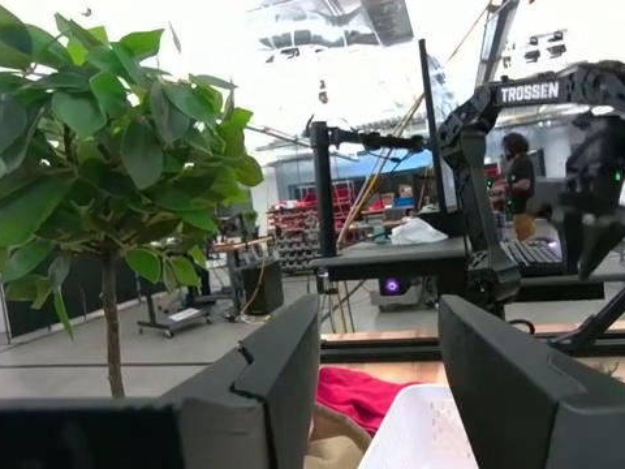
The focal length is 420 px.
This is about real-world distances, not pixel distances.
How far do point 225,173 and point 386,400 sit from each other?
37.7 centimetres

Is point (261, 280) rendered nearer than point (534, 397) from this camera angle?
No

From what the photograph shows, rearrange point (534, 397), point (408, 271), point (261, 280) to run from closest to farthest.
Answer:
point (534, 397) < point (408, 271) < point (261, 280)

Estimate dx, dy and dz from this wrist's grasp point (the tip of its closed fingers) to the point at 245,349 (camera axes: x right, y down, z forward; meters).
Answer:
(-0.029, 0.000, -0.035)

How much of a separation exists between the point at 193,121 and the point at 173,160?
0.027 meters

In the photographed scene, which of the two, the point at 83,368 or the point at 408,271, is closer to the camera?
the point at 408,271

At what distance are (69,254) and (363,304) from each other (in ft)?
11.314

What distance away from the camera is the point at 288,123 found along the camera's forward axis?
450.5cm

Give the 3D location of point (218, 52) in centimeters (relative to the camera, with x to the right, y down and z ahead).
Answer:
(-83.6, -162.0, 383.1)

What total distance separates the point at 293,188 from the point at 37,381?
114.03 inches

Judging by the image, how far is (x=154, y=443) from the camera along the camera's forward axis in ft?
0.119

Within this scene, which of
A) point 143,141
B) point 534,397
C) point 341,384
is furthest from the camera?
point 341,384

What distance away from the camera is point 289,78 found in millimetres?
4320

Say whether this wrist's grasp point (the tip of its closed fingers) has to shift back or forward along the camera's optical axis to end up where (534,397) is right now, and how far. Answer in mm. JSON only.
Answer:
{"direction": "back", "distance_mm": 48}

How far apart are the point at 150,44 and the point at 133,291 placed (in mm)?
4338

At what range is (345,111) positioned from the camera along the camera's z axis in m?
4.339

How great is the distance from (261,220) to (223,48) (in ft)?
5.968

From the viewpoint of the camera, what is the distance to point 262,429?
0.056 meters

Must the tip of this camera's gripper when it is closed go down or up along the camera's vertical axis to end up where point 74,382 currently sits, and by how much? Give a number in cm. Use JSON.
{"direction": "down", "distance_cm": 98.3}

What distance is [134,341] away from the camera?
143.85 inches

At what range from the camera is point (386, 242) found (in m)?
1.296

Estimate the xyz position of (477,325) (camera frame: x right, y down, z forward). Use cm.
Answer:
(3.3, 1.8, 8.2)

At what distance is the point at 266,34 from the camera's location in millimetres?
3889

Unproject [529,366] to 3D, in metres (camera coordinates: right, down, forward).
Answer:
(0.035, 0.021, 0.064)

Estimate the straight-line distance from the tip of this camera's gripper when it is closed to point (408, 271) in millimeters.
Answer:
973

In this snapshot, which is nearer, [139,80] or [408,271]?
[139,80]

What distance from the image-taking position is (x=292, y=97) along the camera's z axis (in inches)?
173.09
